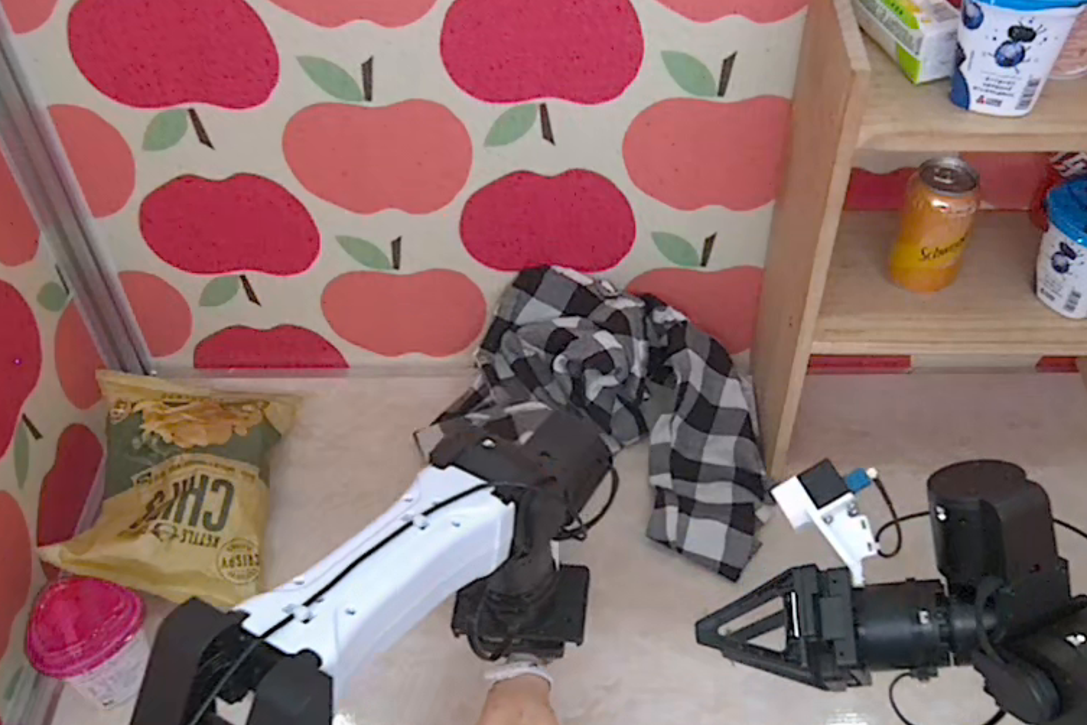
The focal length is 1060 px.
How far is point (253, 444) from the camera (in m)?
1.09
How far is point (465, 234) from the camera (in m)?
1.13
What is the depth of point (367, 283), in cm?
117.7
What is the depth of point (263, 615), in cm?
52.7
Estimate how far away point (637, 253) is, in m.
1.15
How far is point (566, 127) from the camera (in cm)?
103.7
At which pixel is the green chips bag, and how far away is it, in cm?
(184, 507), 101.6 cm
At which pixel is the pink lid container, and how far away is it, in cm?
(74, 623), 90.7 cm
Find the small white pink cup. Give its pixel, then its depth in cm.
(1080, 61), 84.0 cm
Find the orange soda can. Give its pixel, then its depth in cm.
(937, 214), 93.1 cm
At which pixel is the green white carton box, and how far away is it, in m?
(904, 16), 0.834 m
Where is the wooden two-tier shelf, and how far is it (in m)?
(898, 221), 0.966 m
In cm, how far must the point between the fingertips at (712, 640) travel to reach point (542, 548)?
13.7
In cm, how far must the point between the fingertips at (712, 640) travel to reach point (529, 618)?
14.2
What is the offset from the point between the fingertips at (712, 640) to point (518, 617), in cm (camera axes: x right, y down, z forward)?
-13.6, -0.8, 5.4
